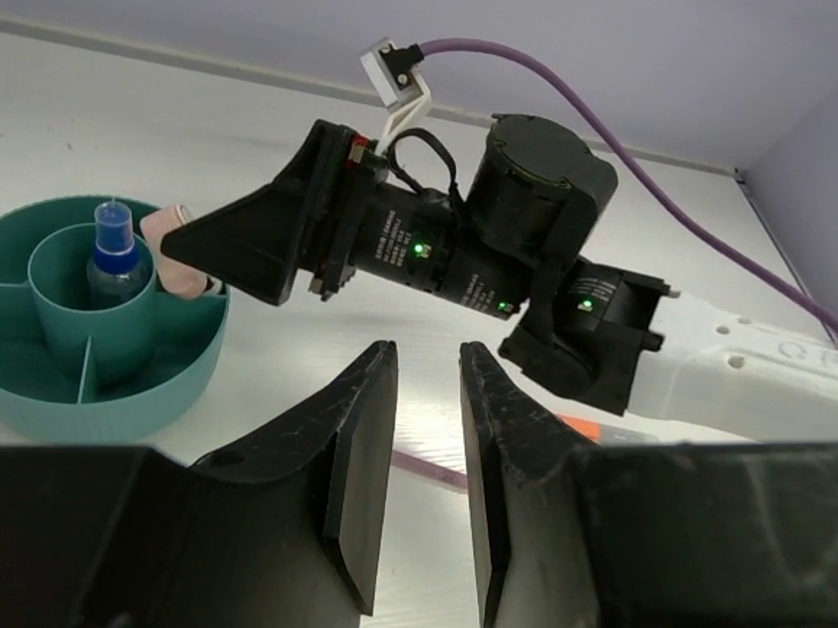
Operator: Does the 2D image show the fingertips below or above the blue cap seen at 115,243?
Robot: Below
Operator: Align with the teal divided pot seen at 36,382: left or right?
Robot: Left
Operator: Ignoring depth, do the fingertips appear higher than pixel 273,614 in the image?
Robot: Yes
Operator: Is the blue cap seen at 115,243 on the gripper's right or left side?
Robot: Left
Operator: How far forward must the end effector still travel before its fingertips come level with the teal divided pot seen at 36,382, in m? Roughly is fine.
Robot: 0.09 metres
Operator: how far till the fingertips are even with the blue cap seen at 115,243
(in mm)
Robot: 124 millimetres
